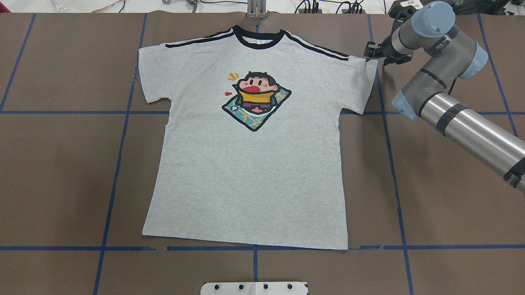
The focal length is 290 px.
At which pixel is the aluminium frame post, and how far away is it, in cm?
(256, 8), 99.0 cm
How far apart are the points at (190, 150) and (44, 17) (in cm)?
75.8
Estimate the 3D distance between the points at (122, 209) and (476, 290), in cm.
95.6
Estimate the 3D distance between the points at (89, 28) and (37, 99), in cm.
30.7
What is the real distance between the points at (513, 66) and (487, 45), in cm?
10.7
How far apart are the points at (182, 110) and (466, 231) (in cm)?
88.4
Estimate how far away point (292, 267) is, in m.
0.74
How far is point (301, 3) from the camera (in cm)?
116.3
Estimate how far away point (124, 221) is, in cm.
77.9
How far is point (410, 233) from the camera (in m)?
0.78
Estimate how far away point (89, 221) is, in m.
0.77
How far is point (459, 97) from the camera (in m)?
0.93
